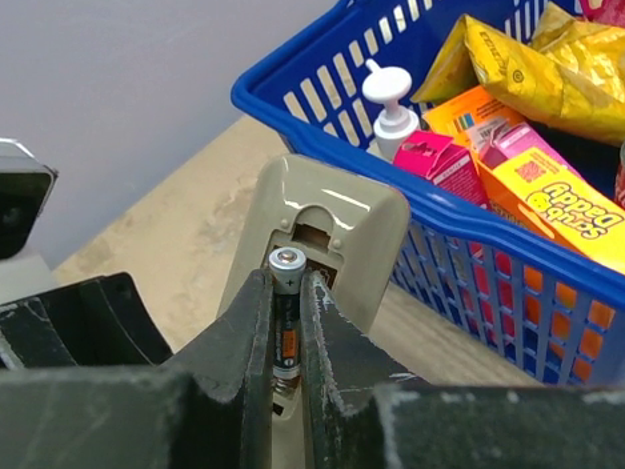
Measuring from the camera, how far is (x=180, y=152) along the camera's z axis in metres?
0.687

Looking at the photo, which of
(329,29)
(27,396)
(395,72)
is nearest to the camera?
(27,396)

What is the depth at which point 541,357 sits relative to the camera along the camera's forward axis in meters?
0.322

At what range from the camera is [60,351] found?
0.177m

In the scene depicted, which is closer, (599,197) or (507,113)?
(599,197)

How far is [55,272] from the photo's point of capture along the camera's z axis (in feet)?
1.977

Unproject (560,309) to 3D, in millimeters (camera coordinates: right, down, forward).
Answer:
(119, 36, 255)

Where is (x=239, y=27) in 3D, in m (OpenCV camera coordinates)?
(-0.094, -0.267, 0.663)

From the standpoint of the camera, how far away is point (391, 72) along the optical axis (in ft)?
1.069

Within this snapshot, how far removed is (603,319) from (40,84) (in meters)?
0.553

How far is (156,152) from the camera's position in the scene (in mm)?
664

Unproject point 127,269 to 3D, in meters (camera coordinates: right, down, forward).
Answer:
(-0.202, 0.039, 0.566)

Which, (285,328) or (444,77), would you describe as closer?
(285,328)

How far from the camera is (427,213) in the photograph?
234 millimetres

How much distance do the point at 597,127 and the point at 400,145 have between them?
0.537 feet

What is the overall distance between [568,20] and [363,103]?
0.195 meters

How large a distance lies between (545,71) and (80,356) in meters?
0.353

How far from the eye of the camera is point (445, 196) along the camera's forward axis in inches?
9.43

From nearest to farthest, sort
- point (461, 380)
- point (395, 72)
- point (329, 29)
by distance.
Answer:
point (395, 72) < point (329, 29) < point (461, 380)

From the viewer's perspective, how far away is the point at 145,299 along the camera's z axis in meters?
0.532

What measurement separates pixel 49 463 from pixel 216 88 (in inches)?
27.18

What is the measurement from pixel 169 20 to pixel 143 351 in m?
0.503

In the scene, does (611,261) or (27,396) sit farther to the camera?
(611,261)
